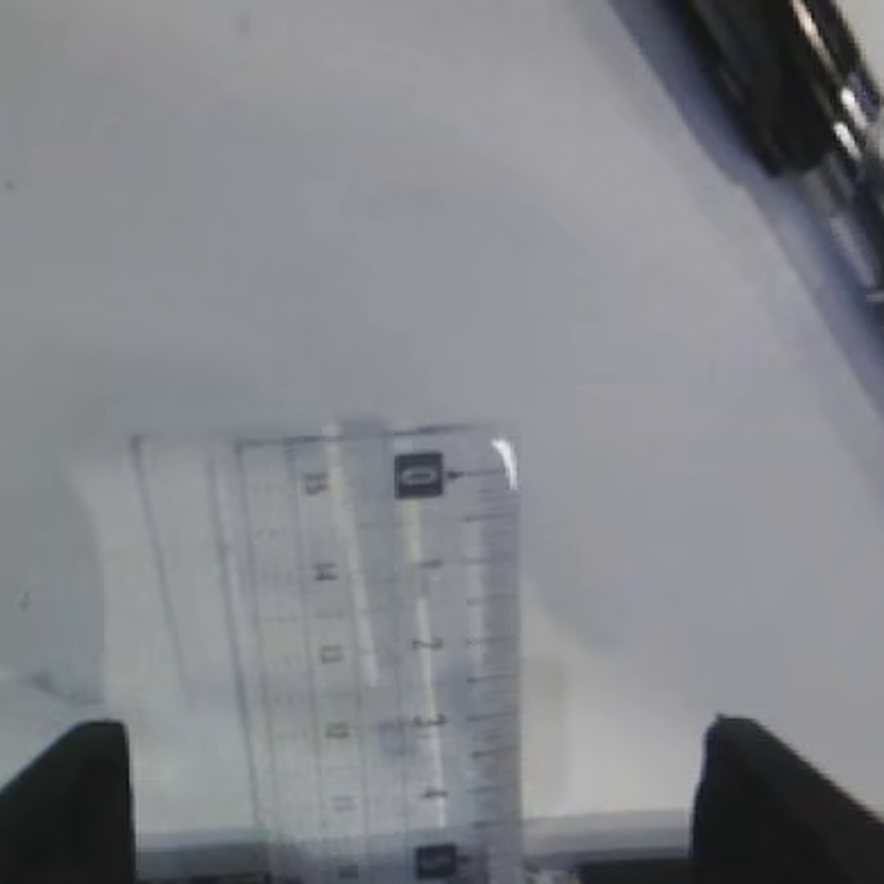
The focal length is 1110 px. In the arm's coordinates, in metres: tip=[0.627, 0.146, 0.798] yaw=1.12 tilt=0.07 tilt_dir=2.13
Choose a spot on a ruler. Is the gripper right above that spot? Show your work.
Ruler: at (384, 683)
Going straight down, the gripper lands at: (408, 700)
Offset right in the image ≈ -0.002 m
Offset up in the image ≈ 0.002 m
Image right, in the arm's axes = (cos(yaw), sin(yaw)) = (cos(1.12), sin(1.12)) = (0.436, 0.900)
Image up, in the arm's axes = (-sin(yaw), cos(yaw)) = (-0.900, 0.436)
Move = offset right × image right + offset up × image up = -0.002 × (0.436, 0.900) + 0.002 × (-0.900, 0.436) = (-0.003, -0.001) m
Goal = tip + move = (0.627, 0.146) + (-0.003, -0.001) = (0.624, 0.145) m
Distance to move = √((-0.003)² + (-0.001)²) = 0.003 m
Lined up (within 0.02 m)? 0.003 < 0.02, so yes
